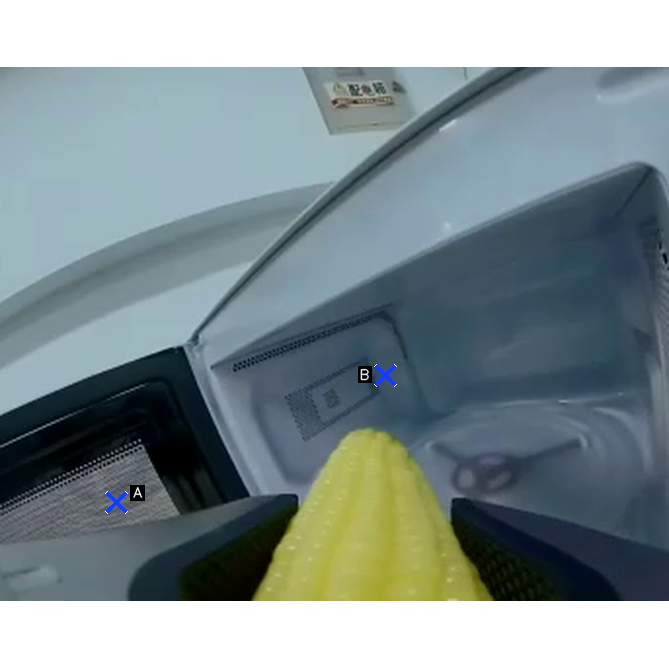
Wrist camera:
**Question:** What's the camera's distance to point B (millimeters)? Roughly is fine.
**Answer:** about 411 mm

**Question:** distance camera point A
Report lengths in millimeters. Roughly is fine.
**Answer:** about 203 mm

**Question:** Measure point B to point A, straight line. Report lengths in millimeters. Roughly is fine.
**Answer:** about 344 mm

